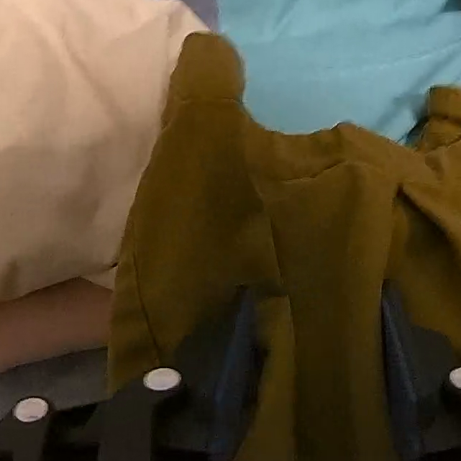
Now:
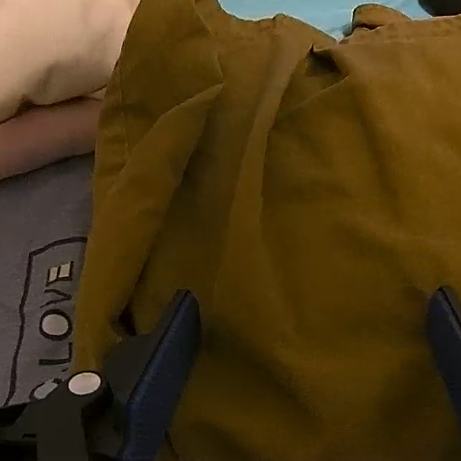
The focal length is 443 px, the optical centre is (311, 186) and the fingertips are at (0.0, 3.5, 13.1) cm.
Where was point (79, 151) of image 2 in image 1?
[86, 345]
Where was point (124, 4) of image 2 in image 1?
[105, 119]
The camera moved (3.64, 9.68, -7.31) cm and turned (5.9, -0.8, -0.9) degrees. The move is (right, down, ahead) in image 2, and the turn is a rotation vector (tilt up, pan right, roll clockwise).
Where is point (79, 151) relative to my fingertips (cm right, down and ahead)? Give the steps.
In image 1: (86, 345)
Lens distortion: too large to triangulate
Estimated depth ≈ 21.8 cm
Right of the camera ≈ -12.7 cm
Down from the camera ≈ -1.9 cm
Offset = (right, down, depth) − fingertips = (-12.7, -1.9, 21.8) − (0.0, 3.5, 13.1) = (-12.7, -5.4, 8.7) cm
Between the fingers? no
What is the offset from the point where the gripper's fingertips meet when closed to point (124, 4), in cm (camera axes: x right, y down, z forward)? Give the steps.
In image 1: (105, 119)
Lens distortion: too large to triangulate
Estimated depth ≈ 22.6 cm
Right of the camera ≈ -10.9 cm
Down from the camera ≈ -10.6 cm
Offset = (right, down, depth) − fingertips = (-10.9, -10.6, 22.6) − (0.0, 3.5, 13.1) = (-10.9, -14.1, 9.5) cm
Between the fingers? no
